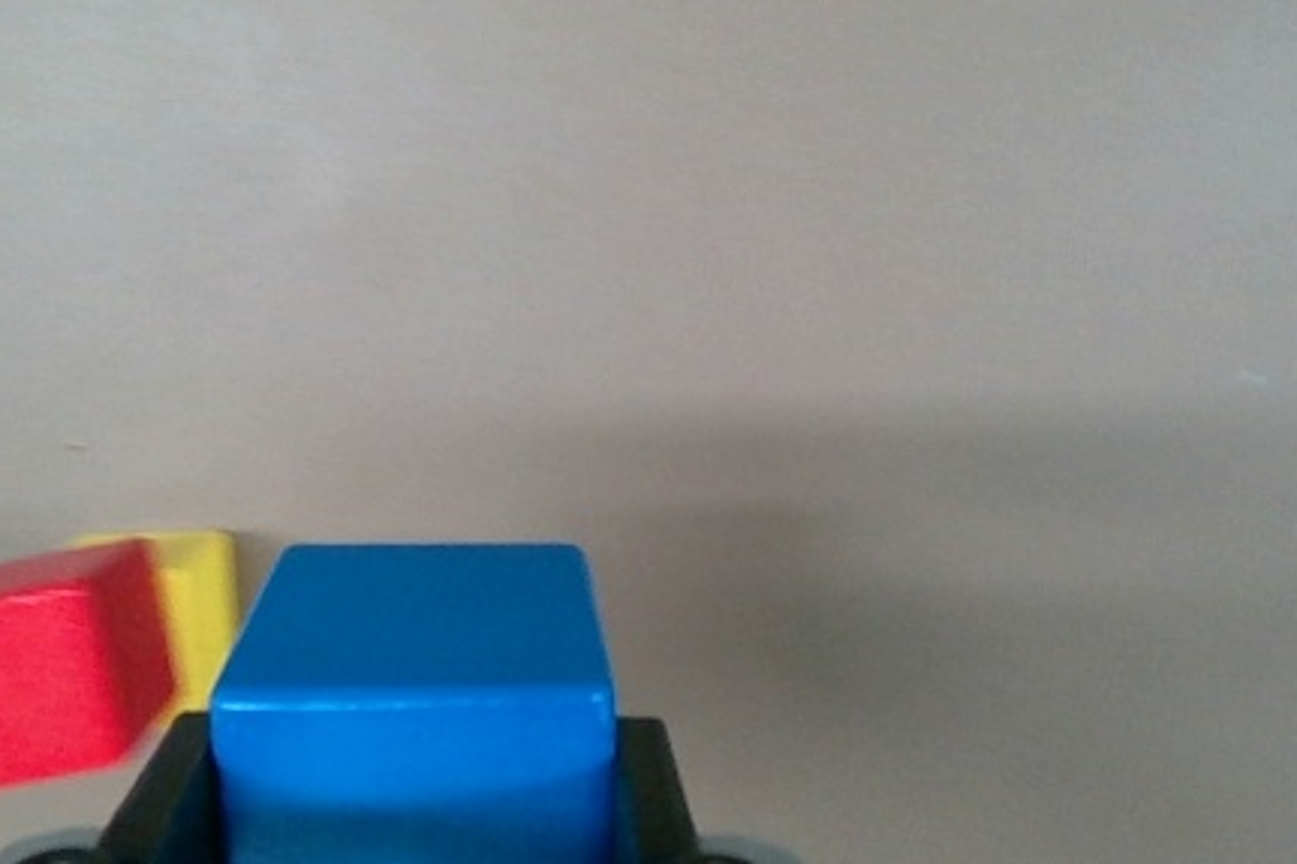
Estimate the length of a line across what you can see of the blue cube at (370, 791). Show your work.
Actual size ≈ 4.7 cm
Opposite edges: (221, 791), (615, 791)
Size in pixels = 615 - 221 = 394 px
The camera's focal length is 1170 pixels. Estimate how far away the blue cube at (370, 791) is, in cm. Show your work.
Depth = focal length · actual size / size in pixels = 1170 · 4.7 / 394 = 14.0 cm
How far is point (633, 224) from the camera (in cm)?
37.0
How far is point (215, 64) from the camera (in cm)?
37.0
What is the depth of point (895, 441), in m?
0.373
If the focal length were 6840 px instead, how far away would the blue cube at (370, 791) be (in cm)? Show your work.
Depth = focal length · actual size / size in pixels = 6840 · 4.7 / 394 = 81.6 cm
